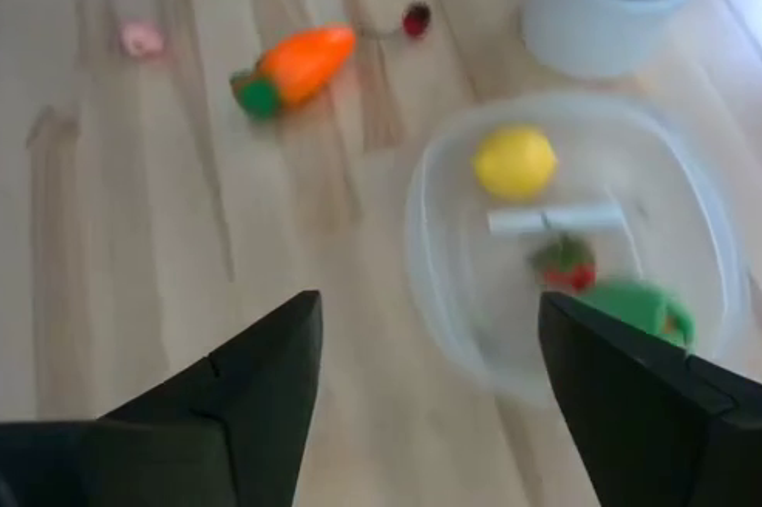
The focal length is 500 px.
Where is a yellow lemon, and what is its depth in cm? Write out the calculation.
Location: (513, 158)
Edges: (480, 181), (550, 146)
Apparent size = √((550 − 480)² + (181 − 146)²) = 78 px
Actual size ≈ 4.7 cm
Distance from the camera = focal length × actual size / apparent size = 500 × 4.7 / 78 = 30.1 cm
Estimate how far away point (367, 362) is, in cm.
29.1
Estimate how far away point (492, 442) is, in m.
0.274
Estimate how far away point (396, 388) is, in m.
0.285
